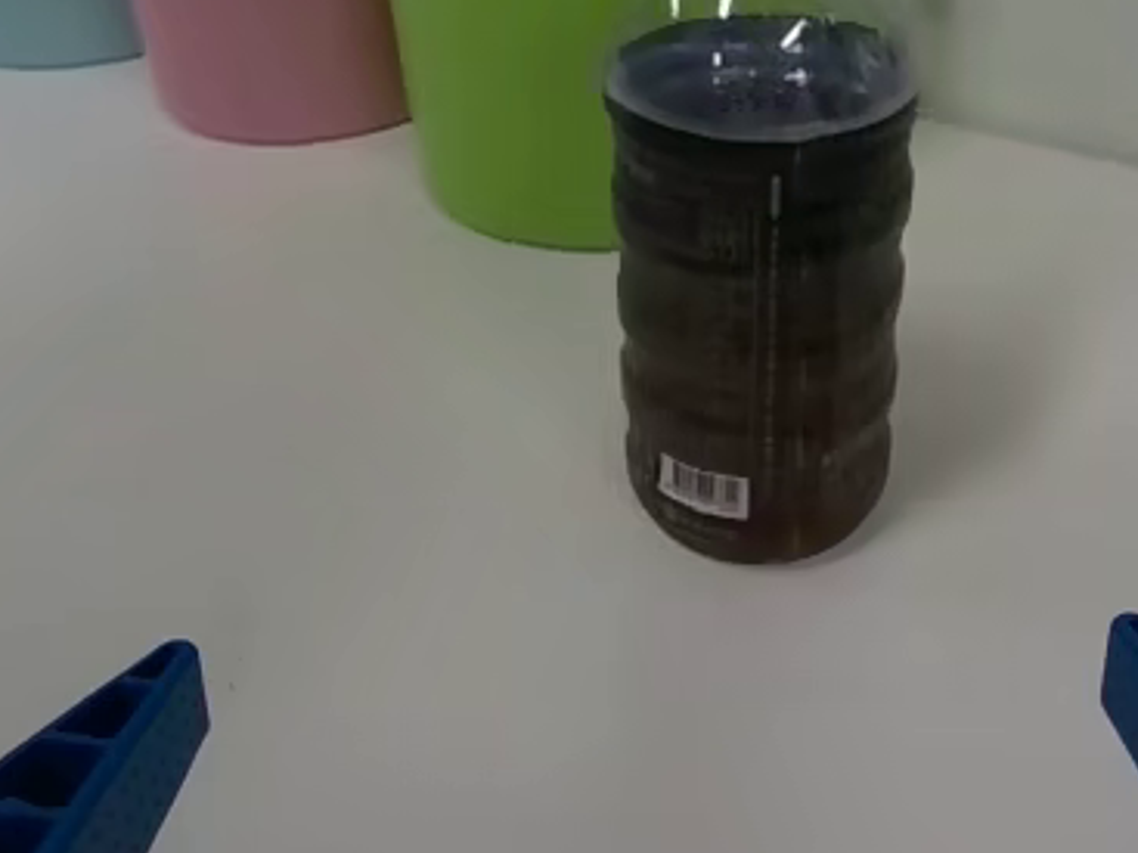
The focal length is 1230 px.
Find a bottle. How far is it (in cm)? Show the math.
Pixel: (758, 172)
Endpoints: (612, 156), (910, 156)
Size in the image = 910 - 612 = 298 px
Physical size ≈ 6.3 cm
Distance from the camera = focal length × physical size / size in the image = 1230 × 6.3 / 298 = 26.0 cm
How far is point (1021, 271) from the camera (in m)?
0.418
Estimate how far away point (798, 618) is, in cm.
29.2
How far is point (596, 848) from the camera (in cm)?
24.3
